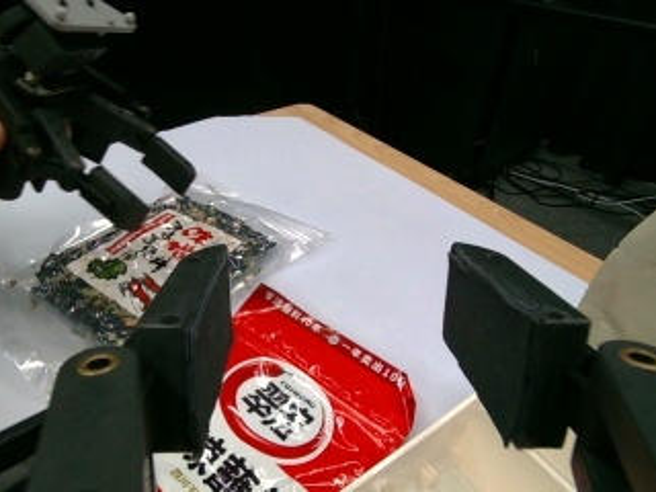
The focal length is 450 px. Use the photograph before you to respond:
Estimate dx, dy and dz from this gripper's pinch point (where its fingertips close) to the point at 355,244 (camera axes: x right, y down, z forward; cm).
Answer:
(2.5, -0.8, 33.5)

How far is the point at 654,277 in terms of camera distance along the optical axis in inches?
9.28

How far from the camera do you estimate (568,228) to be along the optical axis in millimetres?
1711

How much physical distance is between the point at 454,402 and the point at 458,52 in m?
1.473

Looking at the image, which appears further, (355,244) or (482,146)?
(482,146)

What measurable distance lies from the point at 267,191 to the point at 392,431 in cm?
31.1

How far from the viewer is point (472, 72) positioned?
1540 mm

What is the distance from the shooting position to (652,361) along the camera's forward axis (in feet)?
0.217

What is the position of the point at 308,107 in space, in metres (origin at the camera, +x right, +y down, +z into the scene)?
(-0.034, -0.235, 0.756)

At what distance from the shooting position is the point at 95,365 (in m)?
0.064

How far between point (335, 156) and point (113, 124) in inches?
13.36

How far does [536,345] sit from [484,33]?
1615 millimetres

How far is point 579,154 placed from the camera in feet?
6.961

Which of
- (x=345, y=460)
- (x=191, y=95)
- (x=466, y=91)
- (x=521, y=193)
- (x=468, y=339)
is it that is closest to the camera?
(x=468, y=339)

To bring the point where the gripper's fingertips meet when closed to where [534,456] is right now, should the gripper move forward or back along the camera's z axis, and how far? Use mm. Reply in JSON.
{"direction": "forward", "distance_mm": 115}

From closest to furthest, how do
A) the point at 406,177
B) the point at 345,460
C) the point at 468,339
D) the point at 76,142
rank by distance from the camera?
the point at 468,339 → the point at 345,460 → the point at 76,142 → the point at 406,177

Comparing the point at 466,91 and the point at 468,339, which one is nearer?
the point at 468,339

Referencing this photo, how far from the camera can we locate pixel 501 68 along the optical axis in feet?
4.863

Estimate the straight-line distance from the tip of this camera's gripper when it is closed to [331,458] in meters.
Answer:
0.204

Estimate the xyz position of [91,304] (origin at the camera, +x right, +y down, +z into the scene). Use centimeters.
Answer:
(-18.9, 4.7, 34.4)

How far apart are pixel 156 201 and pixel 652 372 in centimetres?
46.7

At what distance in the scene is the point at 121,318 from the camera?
13.23 inches

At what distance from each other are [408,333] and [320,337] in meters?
0.076

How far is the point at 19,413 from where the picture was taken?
0.283 metres

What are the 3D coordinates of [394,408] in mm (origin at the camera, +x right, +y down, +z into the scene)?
(44, 108, 297)

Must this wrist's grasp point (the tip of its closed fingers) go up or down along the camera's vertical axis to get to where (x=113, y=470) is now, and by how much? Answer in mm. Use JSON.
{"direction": "down", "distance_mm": 17}

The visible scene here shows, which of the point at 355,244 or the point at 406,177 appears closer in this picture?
the point at 355,244
